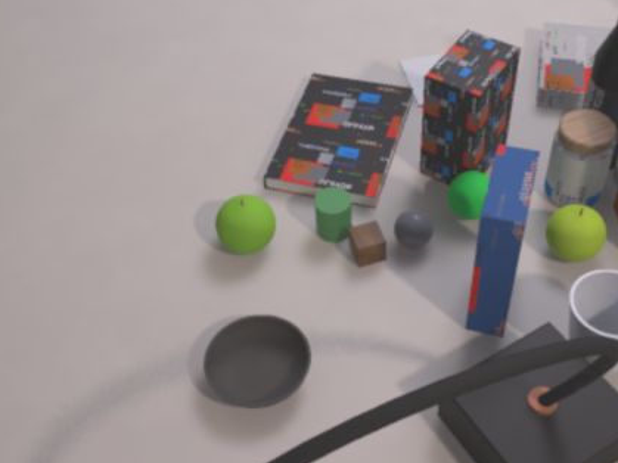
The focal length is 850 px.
Depth check: is the cylinder at (332, 214) in front of the box at (500, 239) from the camera's point of view? Answer yes or no. no
Depth check: is pixel (533, 404) in front of pixel (485, 43) from the camera's point of view? Answer yes or no. yes
Depth check: is pixel (415, 158) in front of the bowl at (257, 360) from the camera's point of view? Answer yes or no. no
